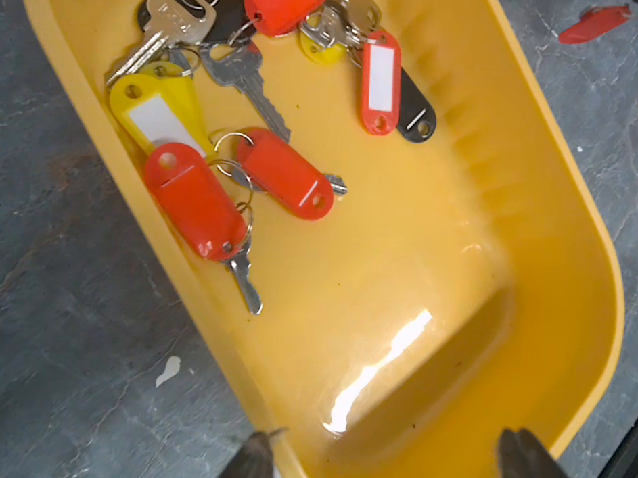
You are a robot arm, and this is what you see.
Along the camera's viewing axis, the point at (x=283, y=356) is 20.7 cm out.
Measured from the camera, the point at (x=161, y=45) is 19.3 cm away.
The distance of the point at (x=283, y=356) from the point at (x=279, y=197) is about 6.4 cm.
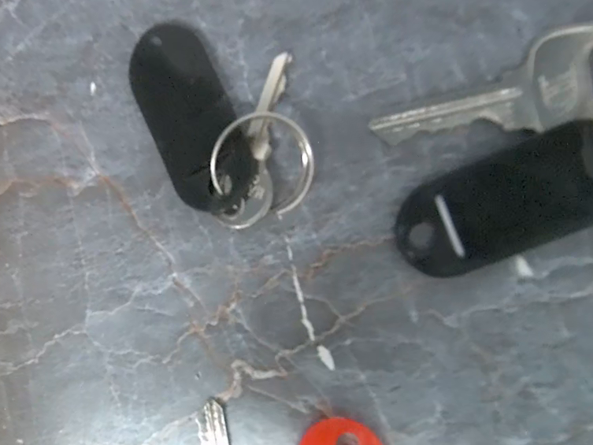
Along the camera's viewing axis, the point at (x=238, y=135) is 13.8 cm out.
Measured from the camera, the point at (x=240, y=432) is 14.4 cm away.
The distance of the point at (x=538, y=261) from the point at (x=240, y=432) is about 8.2 cm.
